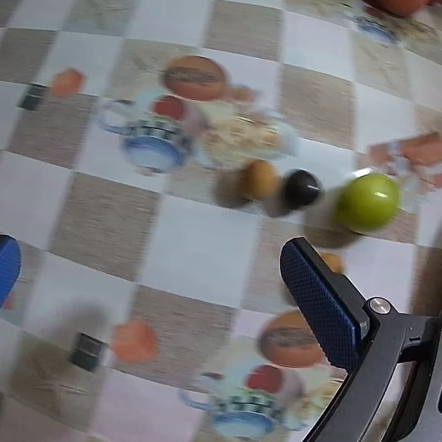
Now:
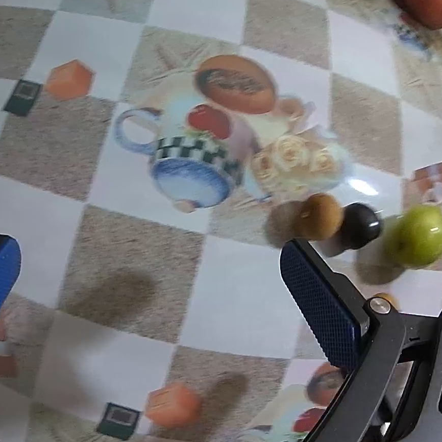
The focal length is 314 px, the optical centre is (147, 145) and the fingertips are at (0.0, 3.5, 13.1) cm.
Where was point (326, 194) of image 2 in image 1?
[261, 160]
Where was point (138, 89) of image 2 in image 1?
[116, 86]
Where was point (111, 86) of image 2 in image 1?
[96, 85]
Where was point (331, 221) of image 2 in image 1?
[266, 182]
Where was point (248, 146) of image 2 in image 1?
[199, 126]
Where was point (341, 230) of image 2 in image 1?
[282, 193]
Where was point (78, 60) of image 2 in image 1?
[74, 67]
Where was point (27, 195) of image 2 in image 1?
[32, 166]
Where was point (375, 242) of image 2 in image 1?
[320, 206]
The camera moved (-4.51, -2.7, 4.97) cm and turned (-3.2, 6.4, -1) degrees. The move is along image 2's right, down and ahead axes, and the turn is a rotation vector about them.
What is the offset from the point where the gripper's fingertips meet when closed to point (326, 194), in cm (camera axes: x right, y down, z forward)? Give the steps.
In image 1: (261, 160)
Lens distortion: too large to triangulate
Depth ~ 14.6 cm
Right of the camera ~ 9.5 cm
Down from the camera ~ 2.6 cm
From the fingertips = (right, down, depth) - fingertips = (9.5, 2.6, 14.6) - (0.0, 3.5, 13.1) = (9.5, -0.9, 1.5) cm
Would closing now pinch that exact spot? no
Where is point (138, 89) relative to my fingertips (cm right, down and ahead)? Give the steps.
In image 1: (116, 86)
Lens distortion: small
Without the rotation = (116, 86) rotated by (3.2, -6.4, 1) degrees = (81, 66)
Parallax in x = 81 - 138 = -57 px
Pixels from centre = 81 - 147 = -66 px
Depth = (focal length * move right - pixels from centre * move ahead) / parallax = (314 * (-4.51) - (-66) * 4.97) / (-57) = (-1416.14 - (-328.02)) / (-57) = -1088.12 / (-57) = 19.1 cm
Right of the camera = (x - centre x) * depth / focal length = (138 - 147) * 19.1 / 314 = -0.5 cm
Down from the camera = (y - centre y) * depth / focal length = (89 - 145) * 19.1 / 314 = -3.4 cm
From the fingertips = (right, down, depth) - fingertips = (-0.5, -3.4, 19.1) - (0.0, 3.5, 13.1) = (-0.5, -6.9, 6.0) cm
Would closing now pinch that exact spot? no
